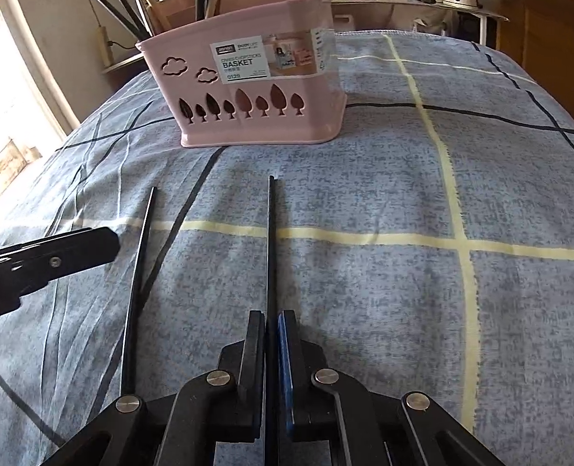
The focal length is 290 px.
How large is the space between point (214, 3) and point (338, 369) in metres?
0.22

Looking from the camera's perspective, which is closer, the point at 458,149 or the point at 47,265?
the point at 47,265

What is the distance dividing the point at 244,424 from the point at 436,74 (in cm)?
37.0

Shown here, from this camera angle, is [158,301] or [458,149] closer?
[158,301]

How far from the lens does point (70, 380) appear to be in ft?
0.39

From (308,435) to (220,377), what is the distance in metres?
0.03

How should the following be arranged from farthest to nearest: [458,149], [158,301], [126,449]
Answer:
[458,149], [158,301], [126,449]

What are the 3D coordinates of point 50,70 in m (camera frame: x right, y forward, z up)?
(-1.030, 0.822, 0.753)

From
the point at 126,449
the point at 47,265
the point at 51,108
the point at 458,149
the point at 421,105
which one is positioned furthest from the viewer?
the point at 51,108

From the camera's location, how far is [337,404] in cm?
6.5

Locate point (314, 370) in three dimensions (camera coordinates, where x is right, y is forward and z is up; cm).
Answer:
(0.9, 8.3, -4.2)

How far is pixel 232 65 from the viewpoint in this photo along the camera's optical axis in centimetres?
18.0

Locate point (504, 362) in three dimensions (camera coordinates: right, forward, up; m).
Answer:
(0.096, 0.091, -0.054)

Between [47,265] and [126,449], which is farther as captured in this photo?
[47,265]

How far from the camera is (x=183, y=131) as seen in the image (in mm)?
245

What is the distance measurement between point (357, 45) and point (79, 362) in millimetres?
497

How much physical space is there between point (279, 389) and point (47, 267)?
0.373ft

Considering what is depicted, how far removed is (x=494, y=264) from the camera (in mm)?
120

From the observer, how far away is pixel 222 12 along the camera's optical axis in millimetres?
182

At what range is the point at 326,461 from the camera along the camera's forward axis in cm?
8.4

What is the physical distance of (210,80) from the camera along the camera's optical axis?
0.20 m

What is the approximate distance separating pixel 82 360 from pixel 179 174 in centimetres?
15.4

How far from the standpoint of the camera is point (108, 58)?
1.07 metres
